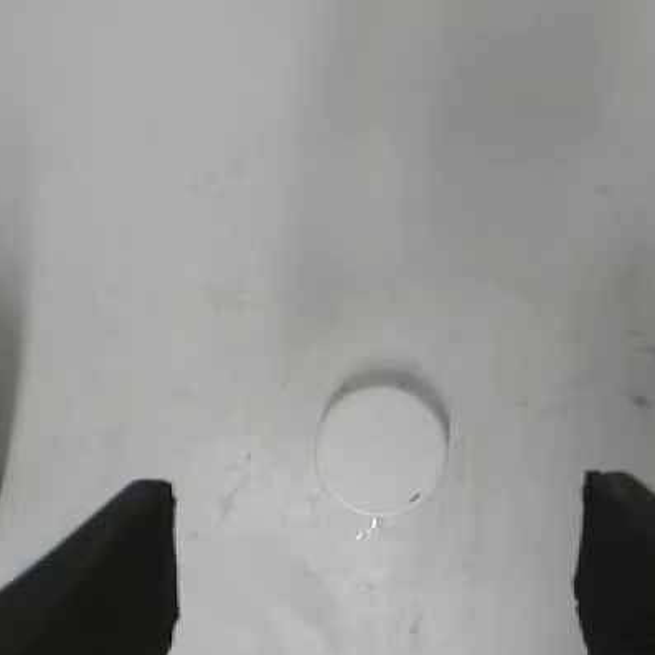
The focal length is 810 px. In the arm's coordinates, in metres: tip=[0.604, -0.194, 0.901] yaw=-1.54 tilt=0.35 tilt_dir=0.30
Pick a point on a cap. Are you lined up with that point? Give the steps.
Cap: at (381, 451)
Going straight down, the gripper lands at: (408, 418)
Offset right in the picture ~ -0.008 m
Offset up in the picture ~ -0.010 m
Picture right, in the arm's axes = (cos(yaw), sin(yaw)) = (cos(-1.54), sin(-1.54)) = (0.031, -1.000)
Picture up, in the arm's axes = (-sin(yaw), cos(yaw)) = (1.000, 0.031)
Move = offset right * picture right + offset up * picture up = -0.008 * (0.031, -1.000) + (-0.010) * (1.000, 0.031) = (-0.010, 0.008) m
Goal = tip + move = (0.604, -0.194) + (-0.010, 0.008) = (0.594, -0.186) m
Distance to move = sqrt((-0.010)**2 + 0.008**2) = 0.013 m
Lined up (within 0.02 m)? 0.013 < 0.02, so yes
